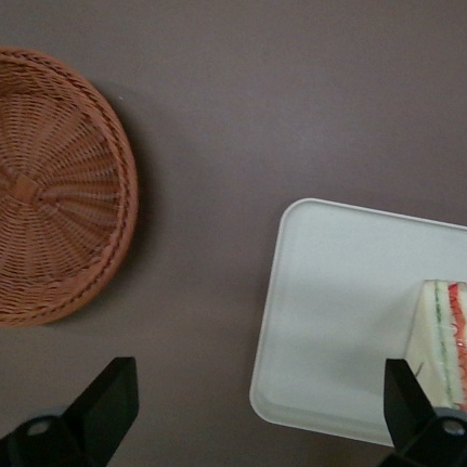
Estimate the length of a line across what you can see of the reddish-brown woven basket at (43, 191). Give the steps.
True size ~ 27.9 cm
Edge pixels: (41, 53), (41, 323)
Size in pixels = 323 - 53 = 270 px
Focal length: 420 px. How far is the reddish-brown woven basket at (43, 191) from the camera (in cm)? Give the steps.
Depth = focal length * true size / size in pixels = 420 * 27.9 / 270 = 43.4 cm
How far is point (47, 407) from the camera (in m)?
0.51
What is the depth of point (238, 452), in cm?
50.2
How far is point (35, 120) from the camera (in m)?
0.47
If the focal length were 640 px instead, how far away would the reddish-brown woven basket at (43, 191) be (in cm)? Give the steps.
Depth = focal length * true size / size in pixels = 640 * 27.9 / 270 = 66.1 cm
